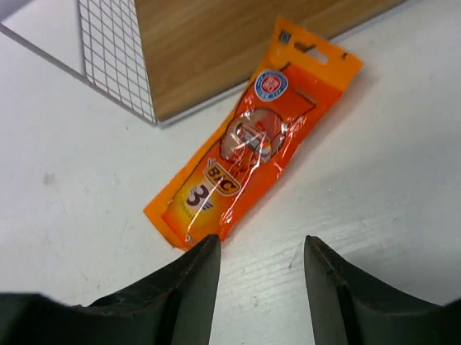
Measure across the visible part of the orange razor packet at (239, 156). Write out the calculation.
True size: about 18.2 cm
Edge pixels: (176, 247), (322, 38)
Size in pixels = sqrt((322 - 176)^2 + (247 - 38)^2) = 255 px
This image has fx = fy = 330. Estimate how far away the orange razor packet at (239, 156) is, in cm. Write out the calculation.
Depth = focal length * true size / size in pixels = 330 * 18.2 / 255 = 23.6 cm
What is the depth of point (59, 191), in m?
0.325
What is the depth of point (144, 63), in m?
0.299
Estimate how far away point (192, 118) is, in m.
0.281
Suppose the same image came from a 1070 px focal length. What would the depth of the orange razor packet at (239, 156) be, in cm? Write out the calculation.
Depth = focal length * true size / size in pixels = 1070 * 18.2 / 255 = 76.4 cm
